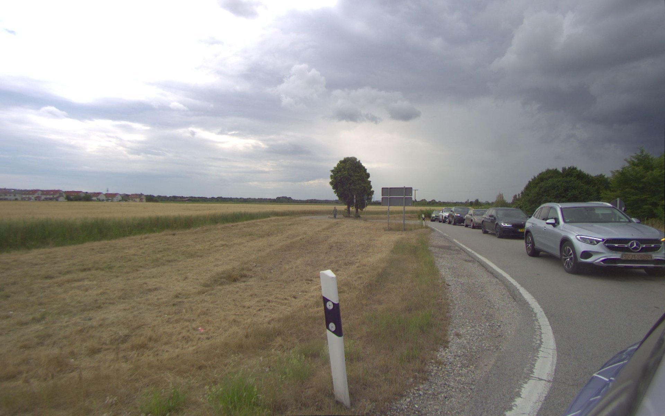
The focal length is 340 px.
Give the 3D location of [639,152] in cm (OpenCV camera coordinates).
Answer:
(2579, -414, 2846)

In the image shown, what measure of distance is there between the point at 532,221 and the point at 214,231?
1534 cm

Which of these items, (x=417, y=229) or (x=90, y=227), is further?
(x=417, y=229)

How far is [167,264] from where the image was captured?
9.34m

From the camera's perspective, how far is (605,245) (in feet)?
23.7

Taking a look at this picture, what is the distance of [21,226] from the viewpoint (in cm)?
1216

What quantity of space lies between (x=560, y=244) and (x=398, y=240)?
758cm

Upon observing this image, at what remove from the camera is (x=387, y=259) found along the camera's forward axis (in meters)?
9.75

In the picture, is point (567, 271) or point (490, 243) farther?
point (490, 243)

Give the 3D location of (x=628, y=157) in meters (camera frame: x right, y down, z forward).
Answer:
(25.29, -3.79, 28.97)

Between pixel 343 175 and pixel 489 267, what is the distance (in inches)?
1498

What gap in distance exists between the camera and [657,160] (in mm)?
27886

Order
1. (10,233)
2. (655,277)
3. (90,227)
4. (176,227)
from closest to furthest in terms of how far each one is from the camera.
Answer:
(655,277) < (10,233) < (90,227) < (176,227)

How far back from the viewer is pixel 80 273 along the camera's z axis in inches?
303

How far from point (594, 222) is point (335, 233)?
1343 centimetres

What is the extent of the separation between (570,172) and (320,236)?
5110 cm

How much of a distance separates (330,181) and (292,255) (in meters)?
37.6

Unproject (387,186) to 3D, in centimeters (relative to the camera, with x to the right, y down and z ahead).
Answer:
(415, -117, 2389)

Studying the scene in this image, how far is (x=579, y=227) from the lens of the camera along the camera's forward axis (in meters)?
7.89

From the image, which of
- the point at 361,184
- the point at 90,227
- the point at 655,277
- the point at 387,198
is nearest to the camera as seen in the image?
the point at 655,277

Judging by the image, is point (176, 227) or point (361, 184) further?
point (361, 184)

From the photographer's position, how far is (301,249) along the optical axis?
41.6 ft

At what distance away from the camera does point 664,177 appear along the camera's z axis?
26.6 metres
